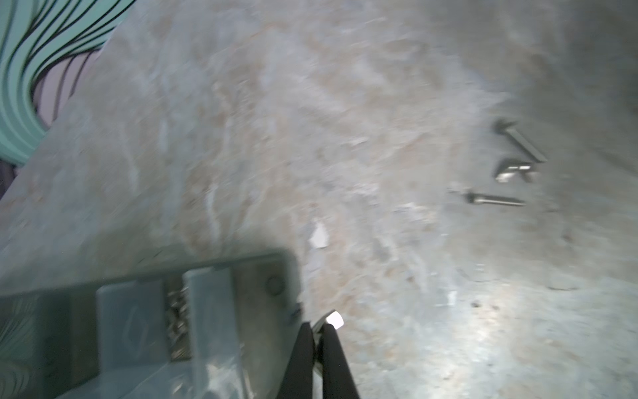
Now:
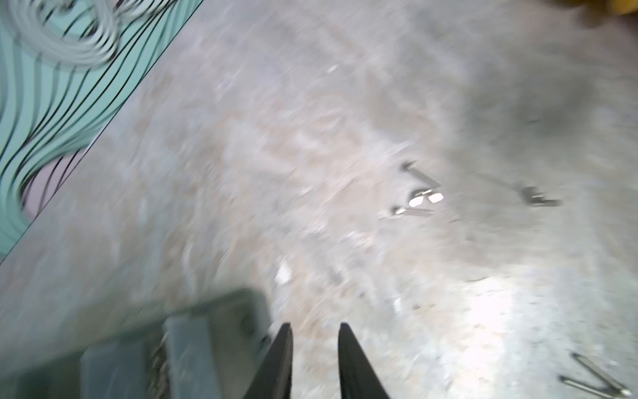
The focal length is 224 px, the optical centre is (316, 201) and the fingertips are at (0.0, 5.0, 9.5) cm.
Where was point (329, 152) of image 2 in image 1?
[396, 93]
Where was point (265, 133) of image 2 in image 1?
[314, 55]
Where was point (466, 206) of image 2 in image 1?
[572, 195]
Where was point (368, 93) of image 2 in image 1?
[463, 13]
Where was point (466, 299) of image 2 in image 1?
[543, 309]
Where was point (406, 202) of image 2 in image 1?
[491, 176]
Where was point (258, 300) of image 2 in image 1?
[290, 263]
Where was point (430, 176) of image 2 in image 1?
[532, 146]
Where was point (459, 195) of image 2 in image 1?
[566, 178]
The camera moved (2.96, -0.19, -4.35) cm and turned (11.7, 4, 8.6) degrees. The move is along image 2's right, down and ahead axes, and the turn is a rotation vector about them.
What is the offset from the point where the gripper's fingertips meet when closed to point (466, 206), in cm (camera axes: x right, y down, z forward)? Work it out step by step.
Match in image 1: (572, 195)
Lens distortion: small
Without the rotation = (572, 195) rotated by (-11.7, -4, -8.6) degrees = (538, 205)
Parallax in x = 538 - 466 = 72 px
Pixels from centre = 538 - 316 = 222 px
Depth = (focal length · move right - pixels from centre · move ahead) / parallax = (224 · 2.96 - 222 · (-4.35)) / 72 = (663.04 - (-965.7)) / 72 = 1628.74 / 72 = 22.6 cm
Right of the camera = (x - centre x) · depth / focal length = (466 - 316) · 22.6 / 224 = 15.1 cm
Down from the camera = (y - centre y) · depth / focal length = (206 - 201) · 22.6 / 224 = 0.5 cm
From the fingertips = (right, down, depth) - fingertips = (15.1, 0.5, 22.6) - (0.0, 5.0, 9.5) = (15.1, -4.5, 13.1) cm
Between the fingers? no
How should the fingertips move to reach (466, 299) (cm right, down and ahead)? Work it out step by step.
Match in image 1: (543, 309)
Lens distortion: small
Without the rotation = (543, 309) rotated by (-11.7, -4, -8.6) degrees = (552, 324)
Parallax in x = 552 - 466 = 86 px
Pixels from centre = 552 - 316 = 236 px
Depth = (focal length · move right - pixels from centre · move ahead) / parallax = (224 · 2.96 - 236 · (-4.35)) / 86 = (663.04 - (-1026.6)) / 86 = 1689.64 / 86 = 19.6 cm
Right of the camera ≈ 13.2 cm
Down from the camera ≈ 8.1 cm
From the fingertips = (right, down, depth) - fingertips = (13.2, 8.1, 19.6) - (0.0, 5.0, 9.5) = (13.2, 3.1, 10.1) cm
Between the fingers? no
